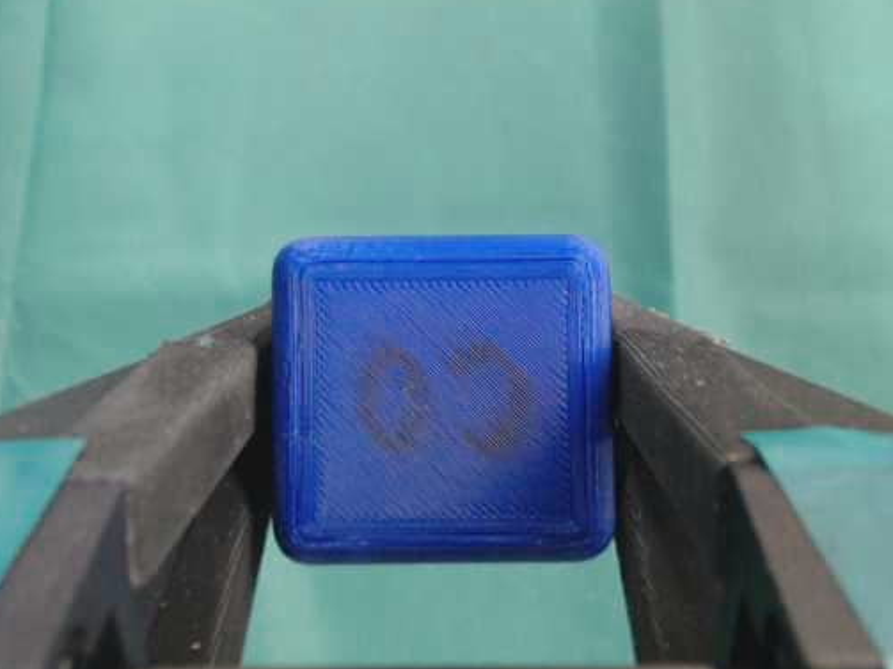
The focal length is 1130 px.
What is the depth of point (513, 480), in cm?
13.9
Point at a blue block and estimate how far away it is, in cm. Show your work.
Pixel: (444, 362)
Endpoints: (273, 400), (607, 397)
Size in the image = √((607 - 273)² + (400 - 397)²) = 334 px
Physical size ≈ 4.2 cm
Depth = focal length × physical size / size in the image = 1130 × 4.2 / 334 = 14.2 cm
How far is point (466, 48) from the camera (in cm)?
45.3
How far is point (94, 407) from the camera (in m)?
0.11
